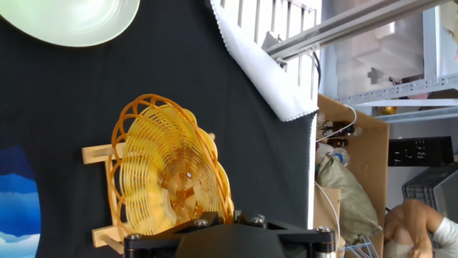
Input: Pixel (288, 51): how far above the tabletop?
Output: Its height is 5 cm.
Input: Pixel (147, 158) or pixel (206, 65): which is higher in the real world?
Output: It's pixel (147, 158).
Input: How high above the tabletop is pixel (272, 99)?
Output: It's 2 cm up.
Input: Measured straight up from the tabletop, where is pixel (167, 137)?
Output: Its height is 25 cm.
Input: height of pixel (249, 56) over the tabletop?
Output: Its height is 3 cm.
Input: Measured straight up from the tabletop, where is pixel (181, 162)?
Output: Its height is 25 cm.
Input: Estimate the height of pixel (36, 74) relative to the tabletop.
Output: Its height is 0 cm.
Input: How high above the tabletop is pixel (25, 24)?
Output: It's 2 cm up.
